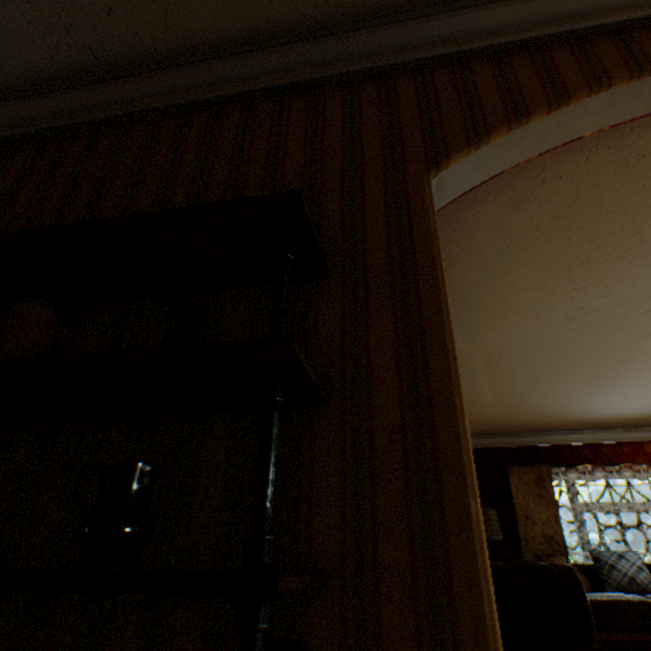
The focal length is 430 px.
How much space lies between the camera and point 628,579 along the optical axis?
612 centimetres

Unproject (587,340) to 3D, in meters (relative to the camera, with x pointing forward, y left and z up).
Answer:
(4.68, -2.93, -0.16)

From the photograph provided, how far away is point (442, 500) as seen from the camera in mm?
1034

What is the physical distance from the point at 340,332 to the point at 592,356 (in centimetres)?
491

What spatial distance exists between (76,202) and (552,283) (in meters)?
3.61

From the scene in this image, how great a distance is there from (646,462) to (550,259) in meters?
6.26

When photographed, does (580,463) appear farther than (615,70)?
Yes

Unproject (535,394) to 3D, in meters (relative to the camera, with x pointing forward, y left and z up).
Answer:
(6.21, -3.10, -1.00)

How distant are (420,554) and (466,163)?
135 cm

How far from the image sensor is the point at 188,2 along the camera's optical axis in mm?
1859

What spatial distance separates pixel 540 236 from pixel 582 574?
5.85 m

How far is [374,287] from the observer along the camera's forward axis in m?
1.36

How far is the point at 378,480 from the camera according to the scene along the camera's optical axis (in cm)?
109

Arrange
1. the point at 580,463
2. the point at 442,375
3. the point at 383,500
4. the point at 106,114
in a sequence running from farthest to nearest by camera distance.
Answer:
the point at 580,463 > the point at 106,114 > the point at 442,375 > the point at 383,500

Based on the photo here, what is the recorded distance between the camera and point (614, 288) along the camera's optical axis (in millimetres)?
3765

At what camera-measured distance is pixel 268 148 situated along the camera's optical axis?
5.94 feet

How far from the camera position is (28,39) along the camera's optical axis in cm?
202

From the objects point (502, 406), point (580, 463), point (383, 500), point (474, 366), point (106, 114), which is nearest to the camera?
point (383, 500)

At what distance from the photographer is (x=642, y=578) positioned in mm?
6116

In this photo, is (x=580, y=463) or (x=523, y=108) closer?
(x=523, y=108)

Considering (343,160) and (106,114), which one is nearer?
(343,160)

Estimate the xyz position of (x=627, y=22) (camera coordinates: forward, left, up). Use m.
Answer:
(1.68, -1.25, 1.26)

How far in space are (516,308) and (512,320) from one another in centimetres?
24
